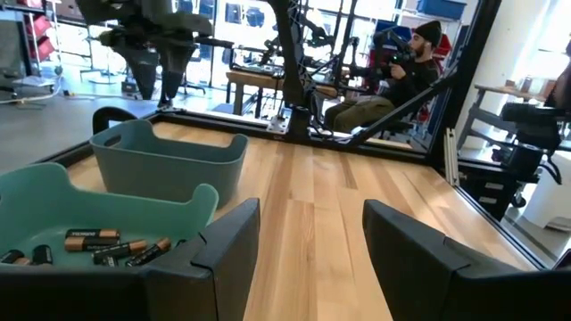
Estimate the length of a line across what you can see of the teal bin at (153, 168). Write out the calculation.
Actual size ≈ 18.5 cm
Opposite edges: (95, 151), (240, 171)
Size in pixels = √((240 − 95)² + (171 − 151)²) = 146 px
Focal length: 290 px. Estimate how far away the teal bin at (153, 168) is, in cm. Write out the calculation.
Distance from the camera = focal length × actual size / size in pixels = 290 × 18.5 / 146 = 36.7 cm
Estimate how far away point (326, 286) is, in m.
0.32
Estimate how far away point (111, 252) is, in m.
0.29
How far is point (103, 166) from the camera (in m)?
0.38
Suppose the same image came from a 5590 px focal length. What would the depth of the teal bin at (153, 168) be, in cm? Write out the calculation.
Distance from the camera = focal length × actual size / size in pixels = 5590 × 18.5 / 146 = 708.3 cm
